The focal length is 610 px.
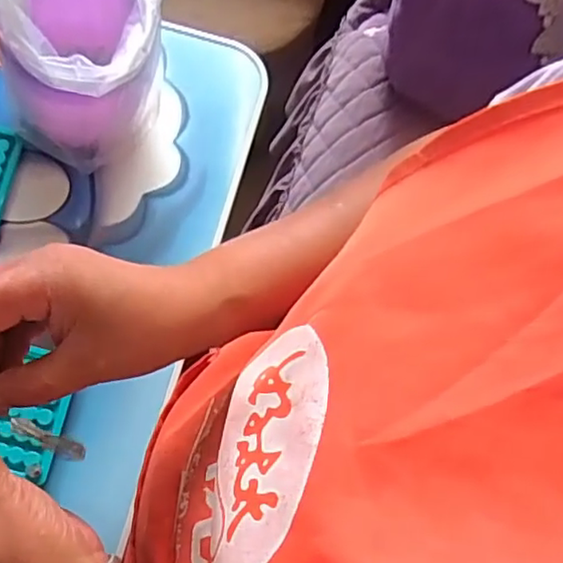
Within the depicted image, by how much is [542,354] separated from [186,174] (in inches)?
14.50

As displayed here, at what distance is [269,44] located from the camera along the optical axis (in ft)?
3.10

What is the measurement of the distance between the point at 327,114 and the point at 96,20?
0.886ft

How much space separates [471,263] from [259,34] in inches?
30.87

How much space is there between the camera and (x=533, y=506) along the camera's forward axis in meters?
0.17

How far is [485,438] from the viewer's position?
0.19 m

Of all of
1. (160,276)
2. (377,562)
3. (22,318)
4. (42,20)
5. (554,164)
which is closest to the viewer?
(377,562)

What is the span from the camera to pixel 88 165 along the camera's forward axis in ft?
1.59

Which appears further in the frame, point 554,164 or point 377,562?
point 554,164

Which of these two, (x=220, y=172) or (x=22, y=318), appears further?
(x=220, y=172)

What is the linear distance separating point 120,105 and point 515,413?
1.215ft

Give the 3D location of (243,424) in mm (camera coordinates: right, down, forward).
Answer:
(-17, 62, 260)

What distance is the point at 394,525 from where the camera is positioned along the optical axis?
0.18 metres

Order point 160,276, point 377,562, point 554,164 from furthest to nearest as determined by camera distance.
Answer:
point 160,276, point 554,164, point 377,562

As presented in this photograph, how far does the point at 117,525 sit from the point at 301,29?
2.463 feet

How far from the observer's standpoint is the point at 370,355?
22.9cm

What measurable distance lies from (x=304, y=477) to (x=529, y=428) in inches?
2.72

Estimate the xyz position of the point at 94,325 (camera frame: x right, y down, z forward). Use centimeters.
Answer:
(-8.8, 2.0, 27.7)

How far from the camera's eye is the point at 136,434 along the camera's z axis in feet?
1.36

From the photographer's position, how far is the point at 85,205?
48.3 cm

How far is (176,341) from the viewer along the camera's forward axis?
0.30m

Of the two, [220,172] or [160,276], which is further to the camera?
[220,172]

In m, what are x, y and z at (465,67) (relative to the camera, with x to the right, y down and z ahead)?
(0.137, -0.161, 0.590)
